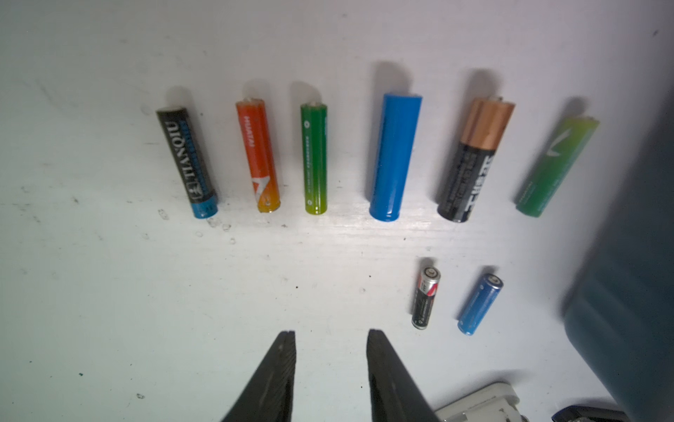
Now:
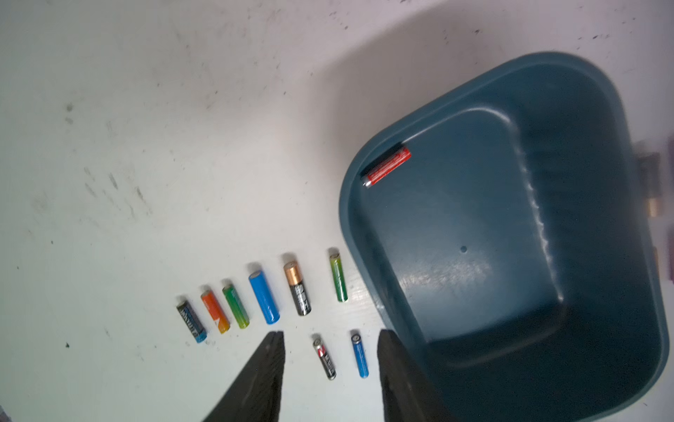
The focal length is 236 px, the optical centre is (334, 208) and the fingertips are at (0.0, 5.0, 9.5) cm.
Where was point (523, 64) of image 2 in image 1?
out of view
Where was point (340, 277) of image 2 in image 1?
[564, 168]
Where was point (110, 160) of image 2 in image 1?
out of view
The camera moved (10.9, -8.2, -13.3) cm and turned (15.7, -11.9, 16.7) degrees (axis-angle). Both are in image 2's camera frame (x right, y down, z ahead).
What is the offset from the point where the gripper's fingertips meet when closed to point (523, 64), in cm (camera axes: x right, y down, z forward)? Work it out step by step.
Match in image 1: out of view, so can't triangulate
Depth by eye ≈ 12.5 cm
Right of the camera ≈ 10.0 cm
Down from the camera ≈ -7.1 cm
From the fingertips = (right, down, depth) - fingertips = (10.0, -7.1, 12.5) - (0.0, 5.0, 9.5) = (10.0, -12.1, 3.0) cm
Between the fingers? no
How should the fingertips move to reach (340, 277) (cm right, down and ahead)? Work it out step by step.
Match in image 1: (564, 168)
Lens distortion: small
Corrected for the turn = (564, 168) rotated by (-15.7, 11.9, -16.7) degrees = (648, 145)
Parallax in x = 648 - 340 = 308 px
Pixels from centre = 648 - 334 = 314 px
Depth = (focal length · move right - pixels from centre · move ahead) / parallax = (236 · 10.9 - 314 · (-13.3)) / 308 = (2572.4 - (-4176.2)) / 308 = 6748.6 / 308 = 21.9 cm
Right of the camera ≈ 0.5 cm
Down from the camera ≈ 6.0 cm
From the fingertips = (right, down, depth) - fingertips = (0.5, 6.0, 21.9) - (0.0, 5.0, 9.5) = (0.5, 1.0, 12.4) cm
Between the fingers? no
